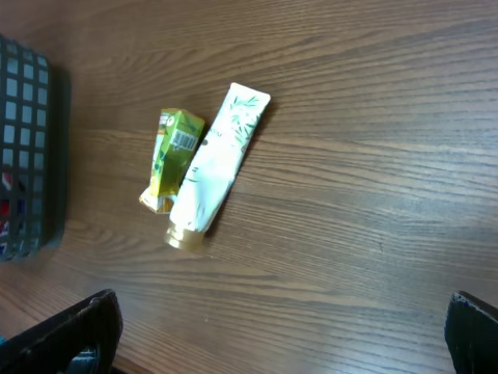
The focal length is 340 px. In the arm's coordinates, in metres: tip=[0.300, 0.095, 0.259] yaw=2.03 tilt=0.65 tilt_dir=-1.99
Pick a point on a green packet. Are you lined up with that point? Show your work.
Green packet: at (182, 125)
Where the gripper would land if lowered straight down: (400, 234)
Error right in the image ≈ -0.252 m
Error up in the image ≈ 0.128 m
Image right, in the arm's axes = (cos(yaw), sin(yaw)) = (cos(2.03), sin(2.03)) = (-0.443, 0.896)
Image up, in the arm's axes = (-sin(yaw), cos(yaw)) = (-0.896, -0.443)
Move = error right · image right + error up · image up = -0.252 · (-0.443, 0.896) + 0.128 · (-0.896, -0.443) = (-0.003, -0.282) m
New position = tip + move = (0.300, 0.095) + (-0.003, -0.282) = (0.297, -0.187) m
Length of the move = √((-0.003)² + (-0.282)²) = 0.282 m
Lined up (within 0.02 m)? 0.282 ≥ 0.02, so no
